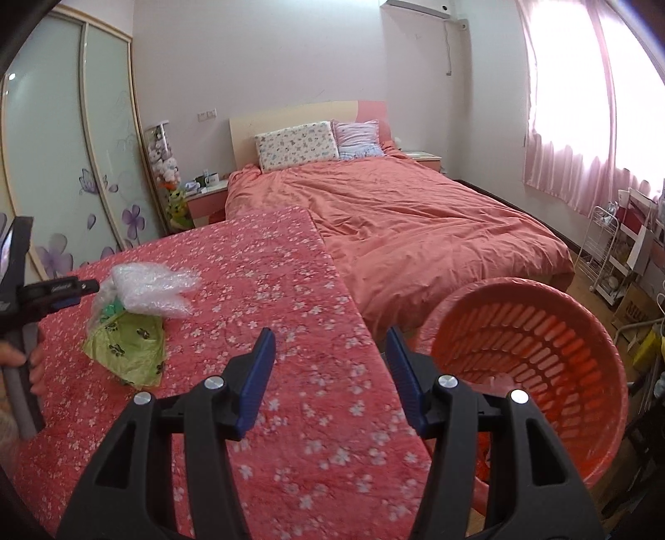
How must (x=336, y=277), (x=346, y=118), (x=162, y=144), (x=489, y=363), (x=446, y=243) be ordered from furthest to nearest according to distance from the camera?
(x=346, y=118) → (x=162, y=144) → (x=446, y=243) → (x=489, y=363) → (x=336, y=277)

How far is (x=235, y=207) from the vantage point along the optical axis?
4.693ft

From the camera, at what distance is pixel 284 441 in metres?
0.147

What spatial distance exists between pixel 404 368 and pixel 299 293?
0.201 metres

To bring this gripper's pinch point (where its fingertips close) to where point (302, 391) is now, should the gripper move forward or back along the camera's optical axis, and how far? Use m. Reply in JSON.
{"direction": "forward", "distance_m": 0.052}

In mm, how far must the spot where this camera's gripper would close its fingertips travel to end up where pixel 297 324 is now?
119

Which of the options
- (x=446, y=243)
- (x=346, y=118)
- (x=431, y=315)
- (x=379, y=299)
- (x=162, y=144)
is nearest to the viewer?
(x=431, y=315)

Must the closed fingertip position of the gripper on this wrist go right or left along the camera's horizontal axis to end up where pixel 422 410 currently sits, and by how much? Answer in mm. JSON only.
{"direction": "right", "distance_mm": 28}

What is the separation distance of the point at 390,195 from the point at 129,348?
1.332m

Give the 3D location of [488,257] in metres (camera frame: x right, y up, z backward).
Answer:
(0.505, 0.047, -0.710)

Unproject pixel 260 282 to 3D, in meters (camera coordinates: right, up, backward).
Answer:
(-0.086, -0.013, -0.303)

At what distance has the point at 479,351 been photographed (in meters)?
0.331

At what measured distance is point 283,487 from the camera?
0.389ft

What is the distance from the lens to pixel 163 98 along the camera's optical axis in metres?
1.554

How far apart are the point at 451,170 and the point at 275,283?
3.231m

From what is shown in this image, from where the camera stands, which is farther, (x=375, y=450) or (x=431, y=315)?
(x=431, y=315)

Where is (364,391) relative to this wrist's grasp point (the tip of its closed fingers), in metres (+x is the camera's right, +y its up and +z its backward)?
(0.024, -0.054, -0.049)

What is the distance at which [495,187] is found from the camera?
2330mm

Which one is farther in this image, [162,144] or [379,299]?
[162,144]

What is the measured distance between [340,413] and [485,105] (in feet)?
10.565

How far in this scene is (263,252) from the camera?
361mm

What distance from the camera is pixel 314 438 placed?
0.149 metres

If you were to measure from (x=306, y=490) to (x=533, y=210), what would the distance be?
282.5cm

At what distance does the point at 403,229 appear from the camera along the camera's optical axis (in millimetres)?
942

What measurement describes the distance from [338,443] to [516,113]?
296.5 cm

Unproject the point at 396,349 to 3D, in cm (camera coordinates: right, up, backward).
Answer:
(2.7, -3.2, -10.1)

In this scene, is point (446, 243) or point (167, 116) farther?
point (167, 116)
